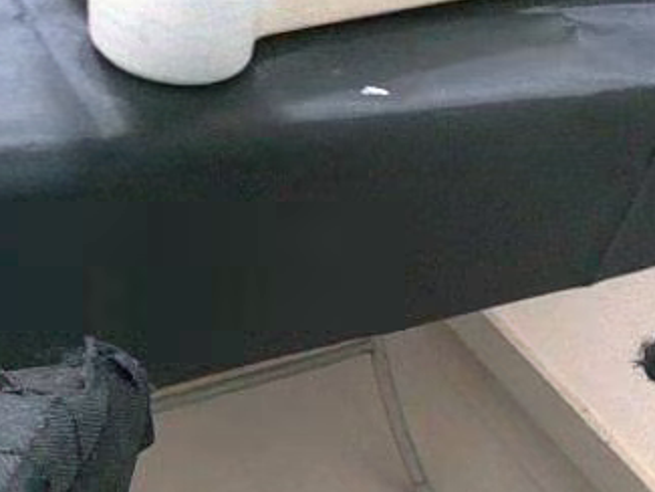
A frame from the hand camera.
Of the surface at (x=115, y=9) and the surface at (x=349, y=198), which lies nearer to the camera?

the surface at (x=115, y=9)

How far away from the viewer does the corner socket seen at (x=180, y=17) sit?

0.241 meters

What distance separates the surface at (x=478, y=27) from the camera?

0.353 meters

